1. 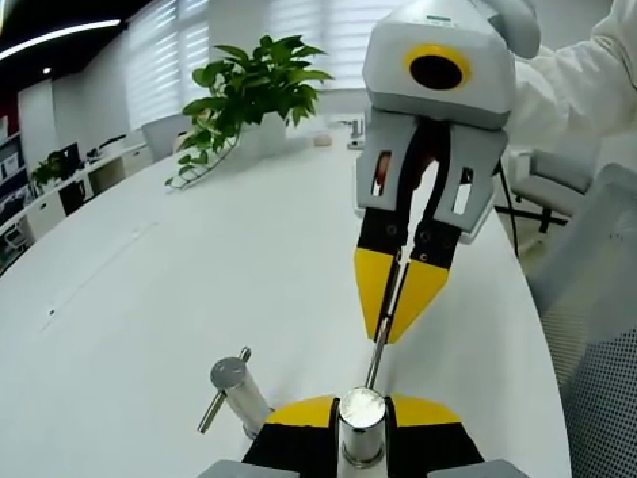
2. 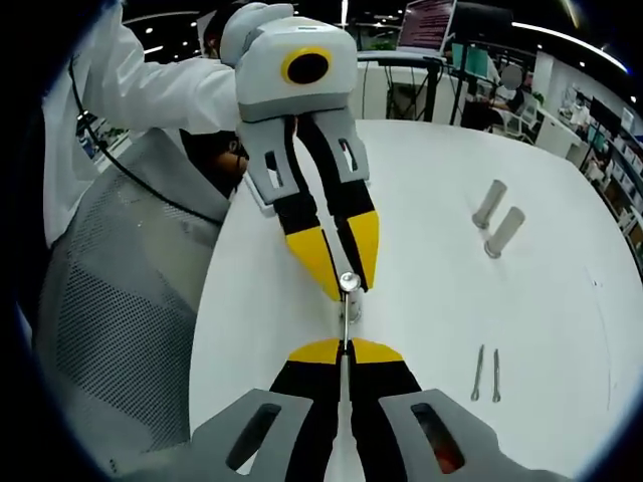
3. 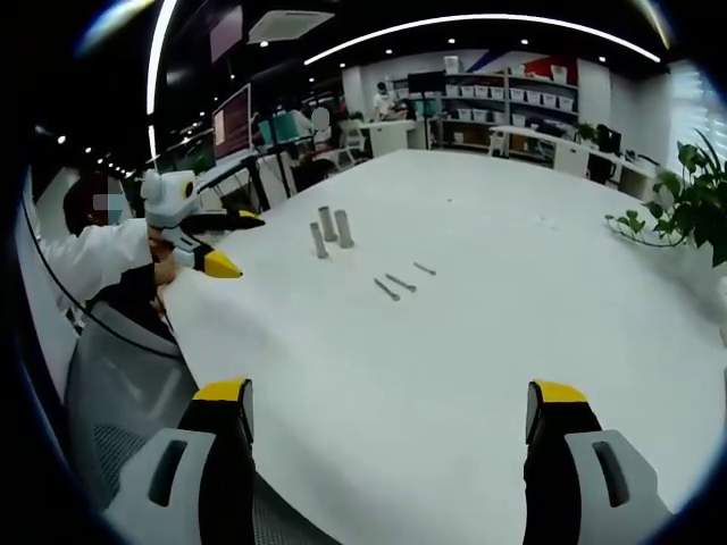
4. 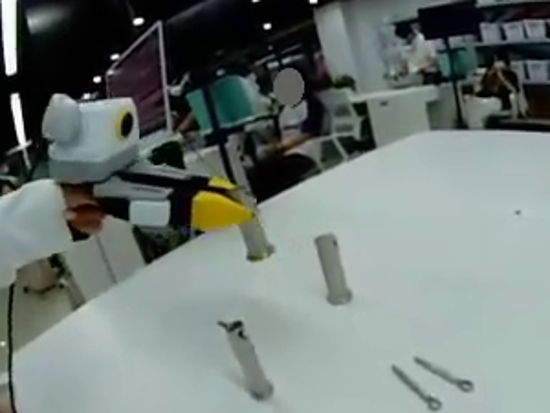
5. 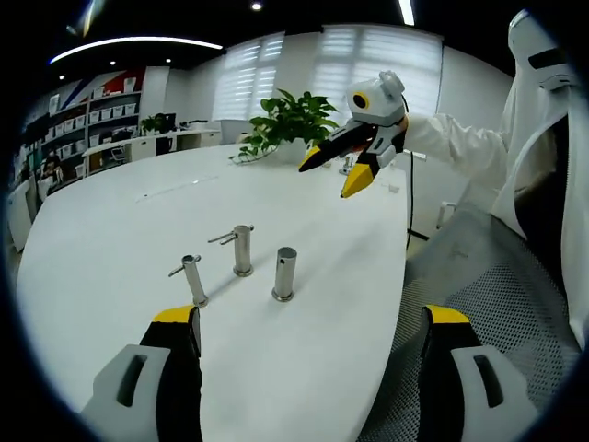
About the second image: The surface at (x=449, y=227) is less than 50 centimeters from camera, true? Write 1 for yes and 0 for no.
1
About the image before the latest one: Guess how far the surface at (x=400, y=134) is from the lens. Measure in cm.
346.1
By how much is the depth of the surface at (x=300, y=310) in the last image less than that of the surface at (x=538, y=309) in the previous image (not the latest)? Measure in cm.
4.6
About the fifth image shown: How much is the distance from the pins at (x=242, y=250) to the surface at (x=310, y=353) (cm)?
13.8
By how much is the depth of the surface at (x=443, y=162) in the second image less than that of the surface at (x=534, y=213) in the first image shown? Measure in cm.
153.7
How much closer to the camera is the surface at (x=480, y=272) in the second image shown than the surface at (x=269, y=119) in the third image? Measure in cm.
129.1
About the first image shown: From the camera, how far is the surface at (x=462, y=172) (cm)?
13.4
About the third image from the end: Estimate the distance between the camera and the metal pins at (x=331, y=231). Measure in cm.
43.2
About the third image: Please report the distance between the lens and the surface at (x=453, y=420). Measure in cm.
17.6
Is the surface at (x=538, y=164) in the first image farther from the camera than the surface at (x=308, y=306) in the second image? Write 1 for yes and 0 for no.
1
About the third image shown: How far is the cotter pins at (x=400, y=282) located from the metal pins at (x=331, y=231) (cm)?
18.5
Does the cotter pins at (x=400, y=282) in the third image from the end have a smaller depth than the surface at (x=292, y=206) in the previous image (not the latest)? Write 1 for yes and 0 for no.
1
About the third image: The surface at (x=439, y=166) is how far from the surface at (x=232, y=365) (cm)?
83.3
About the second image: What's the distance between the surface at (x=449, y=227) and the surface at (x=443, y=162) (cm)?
15.9
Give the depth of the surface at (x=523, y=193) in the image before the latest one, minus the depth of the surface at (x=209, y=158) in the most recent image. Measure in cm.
-30.0
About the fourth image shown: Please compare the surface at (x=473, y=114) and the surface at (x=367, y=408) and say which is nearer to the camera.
surface at (x=367, y=408)
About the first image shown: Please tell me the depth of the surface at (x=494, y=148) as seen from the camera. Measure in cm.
12.7
